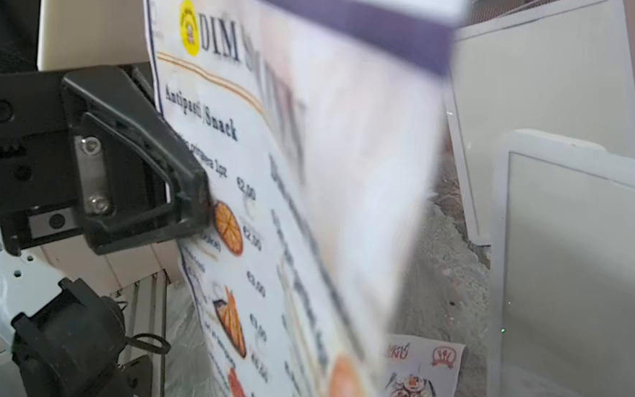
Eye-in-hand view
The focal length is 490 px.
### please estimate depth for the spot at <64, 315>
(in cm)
Approx. 41.4 cm

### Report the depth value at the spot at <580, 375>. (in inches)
Approx. 9.5 in

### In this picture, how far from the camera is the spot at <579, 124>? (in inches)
Approx. 18.8 in

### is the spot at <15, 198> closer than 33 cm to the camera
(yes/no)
Yes

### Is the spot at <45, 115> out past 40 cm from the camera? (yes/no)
No

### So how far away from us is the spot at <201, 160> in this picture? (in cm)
Approx. 13.6 cm

